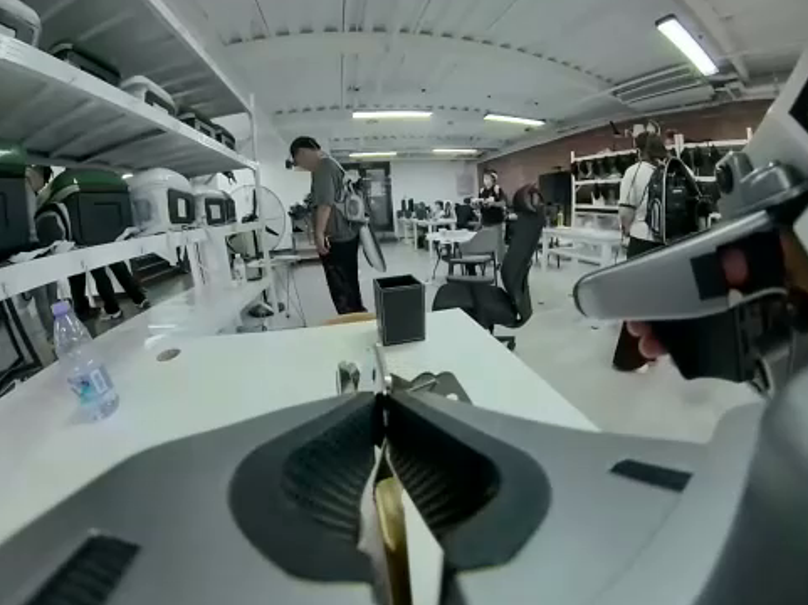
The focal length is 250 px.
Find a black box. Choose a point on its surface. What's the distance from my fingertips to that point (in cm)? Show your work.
Where the fingertips would meet: at (394, 389), depth ≈ 11.0 cm
Black box: at (400, 294), depth ≈ 45.7 cm
Forward = object depth - fingertip depth = 45.7 - 11.0 = 34.7 cm
Right of the fingertips ≈ 3.5 cm
Down from the fingertips ≈ -1.3 cm
Distance = sqrt(forward^2 + right^2 + down^2) = sqrt(34.7^2 + 3.5^2 + (-1.3)^2) = 34.9 cm
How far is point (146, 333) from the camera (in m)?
0.825
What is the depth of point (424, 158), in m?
4.660
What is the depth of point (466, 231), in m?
2.969
